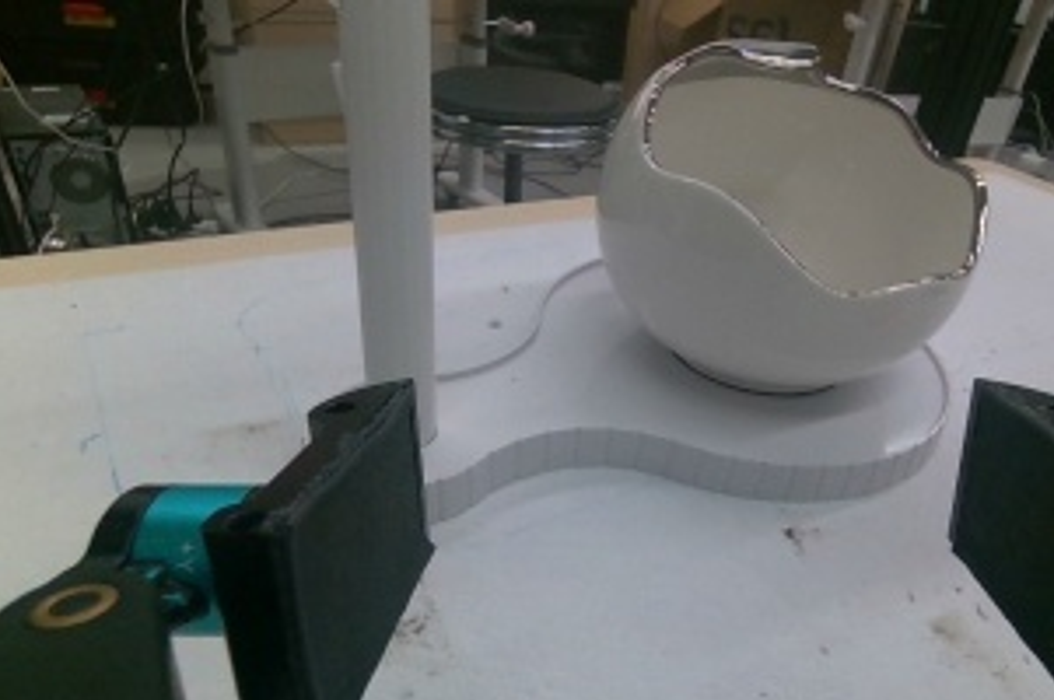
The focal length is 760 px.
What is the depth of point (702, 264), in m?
0.23
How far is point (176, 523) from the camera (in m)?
0.07
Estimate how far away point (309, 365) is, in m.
0.28
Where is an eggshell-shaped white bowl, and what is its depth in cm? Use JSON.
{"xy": [789, 218], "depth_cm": 33.0}
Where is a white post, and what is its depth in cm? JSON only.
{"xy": [379, 159], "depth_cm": 18.5}
